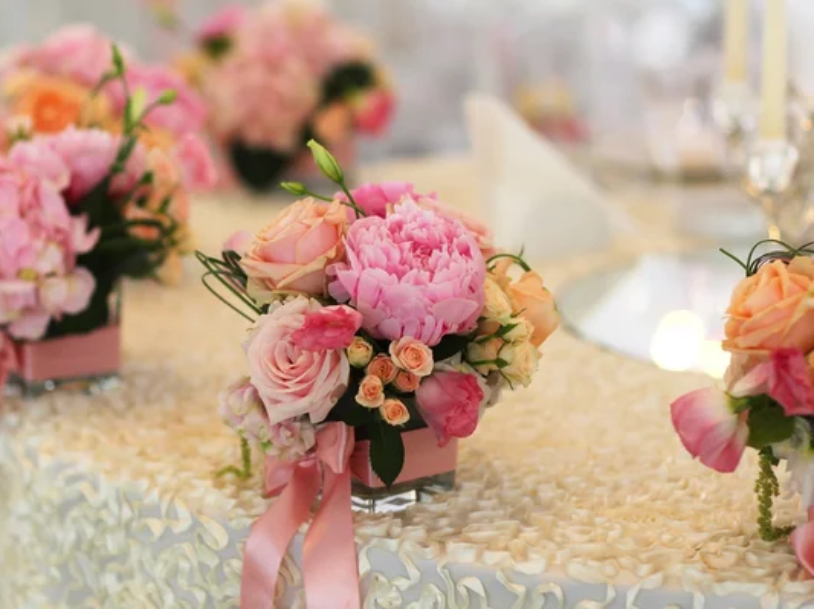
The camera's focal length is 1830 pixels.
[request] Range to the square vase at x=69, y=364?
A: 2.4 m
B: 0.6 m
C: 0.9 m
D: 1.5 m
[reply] D
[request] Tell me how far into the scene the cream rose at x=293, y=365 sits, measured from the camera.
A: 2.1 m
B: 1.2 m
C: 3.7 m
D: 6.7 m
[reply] B
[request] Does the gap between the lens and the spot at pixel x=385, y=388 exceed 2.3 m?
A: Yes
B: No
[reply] B
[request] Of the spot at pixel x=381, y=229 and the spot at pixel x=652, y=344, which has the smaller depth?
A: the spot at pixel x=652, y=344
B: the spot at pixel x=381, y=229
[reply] B
